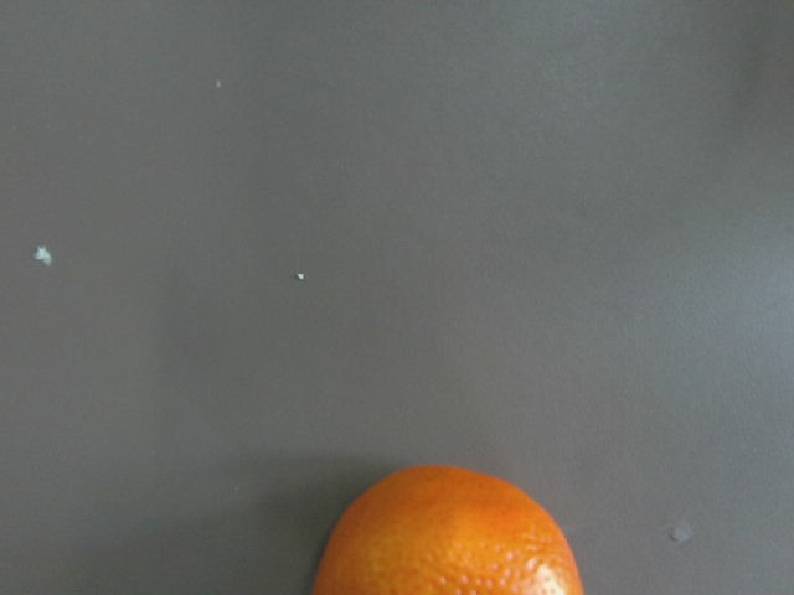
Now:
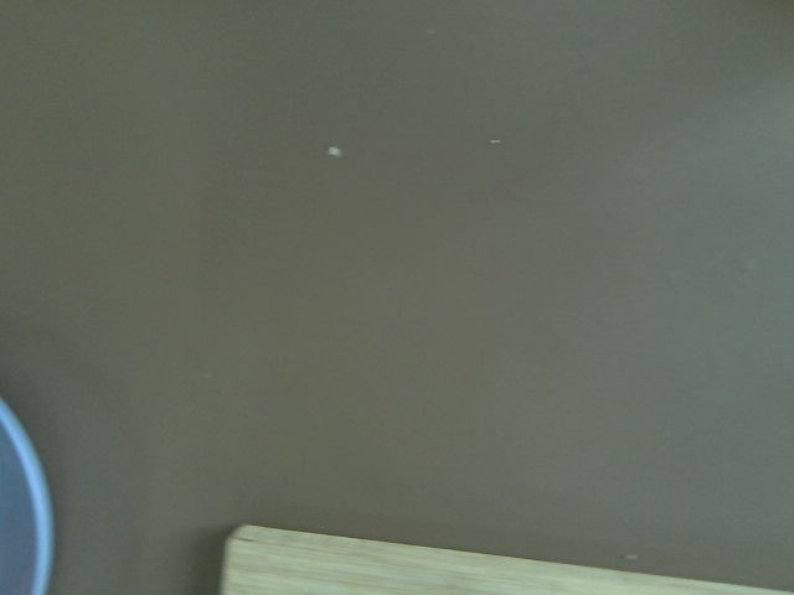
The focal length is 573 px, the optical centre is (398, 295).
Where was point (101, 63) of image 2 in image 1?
out of view
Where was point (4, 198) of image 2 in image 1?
out of view
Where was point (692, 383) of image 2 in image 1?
out of view
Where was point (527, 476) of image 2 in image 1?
out of view
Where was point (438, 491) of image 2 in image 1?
out of view
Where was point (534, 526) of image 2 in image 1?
out of view
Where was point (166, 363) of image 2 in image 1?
out of view
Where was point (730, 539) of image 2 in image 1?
out of view
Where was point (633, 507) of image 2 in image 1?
out of view
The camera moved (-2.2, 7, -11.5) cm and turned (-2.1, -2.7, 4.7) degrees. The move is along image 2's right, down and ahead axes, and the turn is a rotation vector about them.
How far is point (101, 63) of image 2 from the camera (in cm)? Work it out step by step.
Same point in image 1: out of view, so can't triangulate
Estimated depth ≈ 31.5 cm
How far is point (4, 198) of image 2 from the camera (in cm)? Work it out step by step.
Same point in image 1: out of view, so can't triangulate
Estimated depth ≈ 31.9 cm
